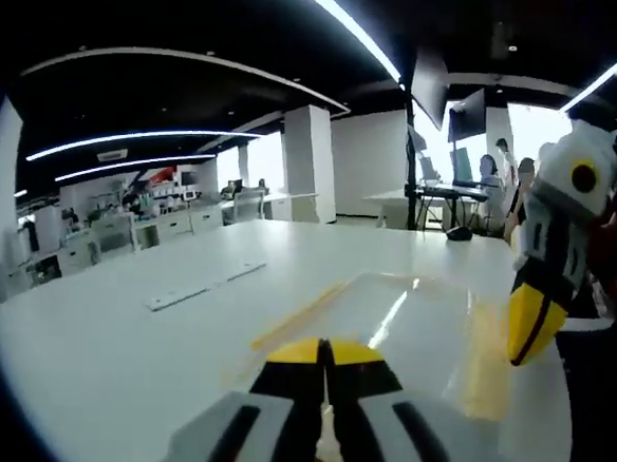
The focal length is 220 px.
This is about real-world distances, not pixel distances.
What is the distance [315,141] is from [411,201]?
163.02 inches

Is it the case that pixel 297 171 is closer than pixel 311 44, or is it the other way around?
pixel 311 44

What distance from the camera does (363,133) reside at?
17.784ft

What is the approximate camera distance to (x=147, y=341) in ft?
0.769

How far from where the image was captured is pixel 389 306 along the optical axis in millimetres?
302

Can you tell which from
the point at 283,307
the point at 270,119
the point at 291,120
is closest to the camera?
the point at 283,307

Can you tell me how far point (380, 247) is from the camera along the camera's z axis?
58.8cm

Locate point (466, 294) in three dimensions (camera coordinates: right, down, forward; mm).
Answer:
(258, 105, 286)

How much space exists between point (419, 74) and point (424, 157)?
1.239ft

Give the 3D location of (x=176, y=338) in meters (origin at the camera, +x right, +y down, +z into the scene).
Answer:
(-0.193, 0.152, 0.252)

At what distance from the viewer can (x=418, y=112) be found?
4.046 meters

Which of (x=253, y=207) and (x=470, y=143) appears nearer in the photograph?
(x=253, y=207)

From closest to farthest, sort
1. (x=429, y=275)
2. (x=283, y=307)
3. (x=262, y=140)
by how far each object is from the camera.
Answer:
(x=283, y=307), (x=429, y=275), (x=262, y=140)

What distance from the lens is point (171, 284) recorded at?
43.4 cm

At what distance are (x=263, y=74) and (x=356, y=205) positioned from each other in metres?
4.155

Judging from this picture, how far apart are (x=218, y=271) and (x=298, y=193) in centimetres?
467.7

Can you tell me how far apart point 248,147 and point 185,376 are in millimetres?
7410

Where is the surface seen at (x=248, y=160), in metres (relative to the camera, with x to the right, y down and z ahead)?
(-1.971, -2.293, 6.854)

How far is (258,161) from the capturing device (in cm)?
688.4

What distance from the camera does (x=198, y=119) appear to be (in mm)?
4379

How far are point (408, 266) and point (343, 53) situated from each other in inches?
138.89

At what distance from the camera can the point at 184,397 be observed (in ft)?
0.505

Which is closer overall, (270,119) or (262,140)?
(270,119)
